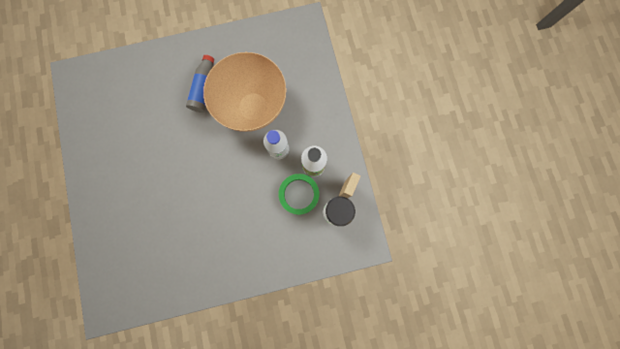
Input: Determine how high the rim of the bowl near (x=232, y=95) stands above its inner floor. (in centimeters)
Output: 10.4
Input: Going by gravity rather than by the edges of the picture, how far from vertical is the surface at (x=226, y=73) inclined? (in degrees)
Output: 24
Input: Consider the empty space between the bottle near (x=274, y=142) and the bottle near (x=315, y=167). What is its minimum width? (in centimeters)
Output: 4.6
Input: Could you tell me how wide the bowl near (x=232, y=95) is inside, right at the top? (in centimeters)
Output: 19.3
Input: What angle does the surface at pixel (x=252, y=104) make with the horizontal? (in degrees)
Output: 0
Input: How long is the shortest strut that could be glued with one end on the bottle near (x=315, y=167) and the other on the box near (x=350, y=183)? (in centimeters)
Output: 6.2
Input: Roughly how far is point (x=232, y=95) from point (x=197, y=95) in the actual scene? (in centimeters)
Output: 9.0
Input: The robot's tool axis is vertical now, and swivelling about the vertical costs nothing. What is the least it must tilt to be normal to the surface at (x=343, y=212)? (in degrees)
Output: 0
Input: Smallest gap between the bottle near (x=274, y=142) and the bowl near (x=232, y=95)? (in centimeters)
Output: 1.5
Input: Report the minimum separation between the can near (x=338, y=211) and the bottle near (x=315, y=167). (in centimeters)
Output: 7.2
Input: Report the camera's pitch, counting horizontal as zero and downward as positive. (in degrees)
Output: 82
